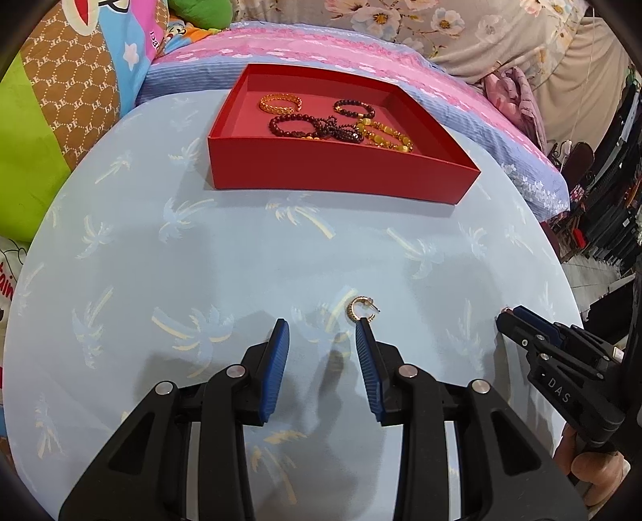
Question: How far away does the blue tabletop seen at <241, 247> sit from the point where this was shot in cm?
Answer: 15.7 cm

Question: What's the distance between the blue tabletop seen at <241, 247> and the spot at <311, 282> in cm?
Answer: 5.1 cm

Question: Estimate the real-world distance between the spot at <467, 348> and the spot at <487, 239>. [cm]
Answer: 13.0 cm

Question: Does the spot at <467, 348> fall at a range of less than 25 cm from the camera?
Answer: yes

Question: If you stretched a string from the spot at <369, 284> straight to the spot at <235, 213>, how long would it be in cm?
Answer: 10.8 cm

